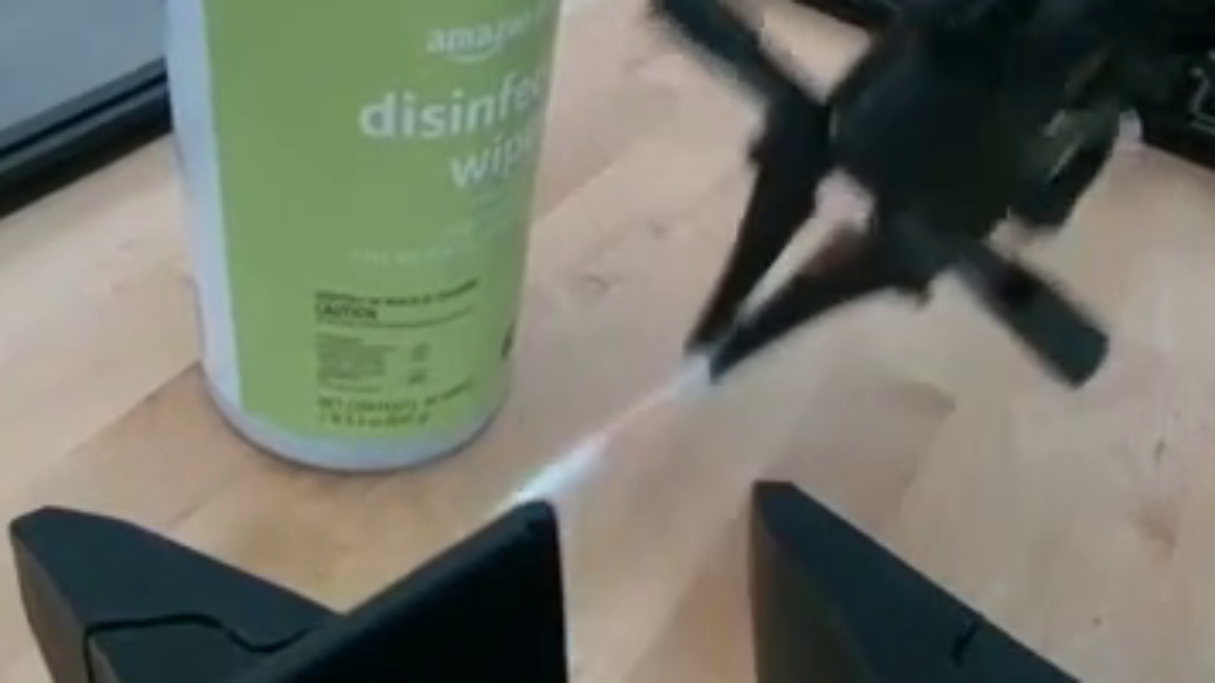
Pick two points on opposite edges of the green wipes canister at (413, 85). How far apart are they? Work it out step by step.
Physical span ~ 9.9 cm
Edge pixels: (172, 85), (547, 85)
Span in pixels = 547 - 172 = 375 px
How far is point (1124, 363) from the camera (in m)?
0.490
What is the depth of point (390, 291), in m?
0.319
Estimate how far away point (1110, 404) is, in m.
0.466
